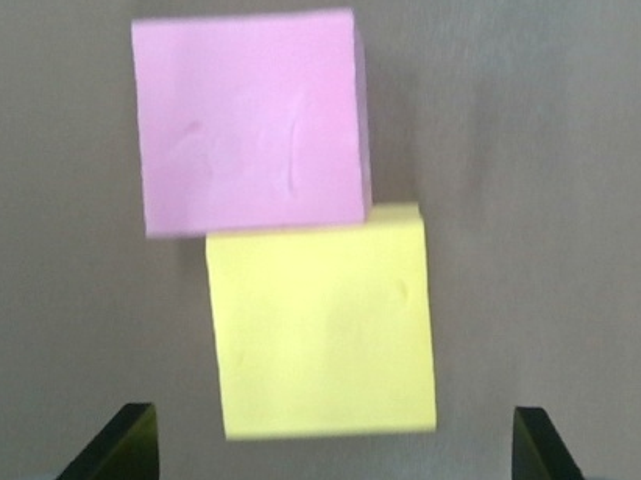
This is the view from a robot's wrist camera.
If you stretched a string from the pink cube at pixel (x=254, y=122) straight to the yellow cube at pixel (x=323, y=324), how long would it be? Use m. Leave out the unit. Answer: 0.061
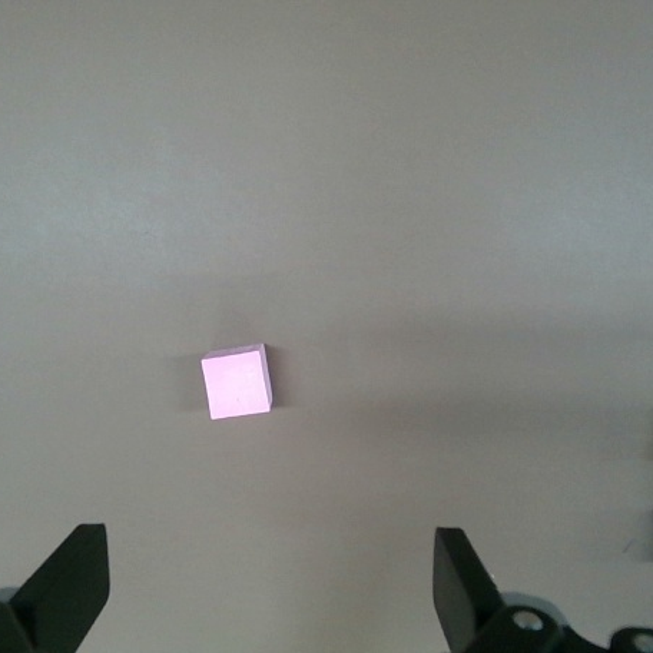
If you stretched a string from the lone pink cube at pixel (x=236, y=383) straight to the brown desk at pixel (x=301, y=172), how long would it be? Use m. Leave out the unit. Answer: 0.229
